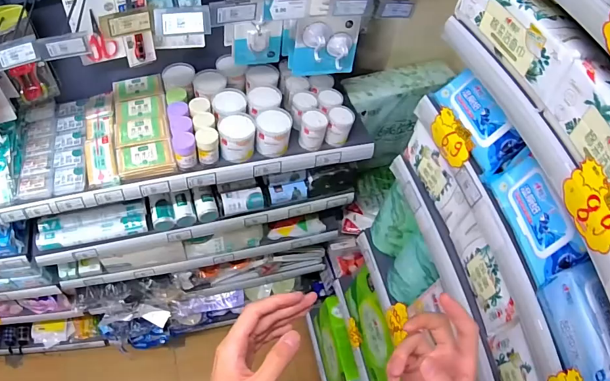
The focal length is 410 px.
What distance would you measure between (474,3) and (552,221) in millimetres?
322

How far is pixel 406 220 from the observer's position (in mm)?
945

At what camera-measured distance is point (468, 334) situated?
323 mm

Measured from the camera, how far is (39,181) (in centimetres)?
72.8

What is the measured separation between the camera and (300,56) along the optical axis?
75.7cm

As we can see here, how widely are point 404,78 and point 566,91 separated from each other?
679 millimetres

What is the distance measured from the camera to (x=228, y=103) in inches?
33.90

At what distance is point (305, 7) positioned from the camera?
1.967 feet

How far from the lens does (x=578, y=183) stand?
1.319 feet

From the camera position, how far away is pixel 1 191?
69.2 cm

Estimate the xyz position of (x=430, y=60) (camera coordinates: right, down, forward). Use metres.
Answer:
(0.375, -0.371, 1.099)

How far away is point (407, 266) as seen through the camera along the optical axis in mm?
950

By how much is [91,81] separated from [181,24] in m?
0.44

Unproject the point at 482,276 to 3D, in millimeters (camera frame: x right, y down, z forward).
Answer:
(313, 144, 649)

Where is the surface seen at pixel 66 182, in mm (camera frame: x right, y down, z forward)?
(-490, -19, 740)
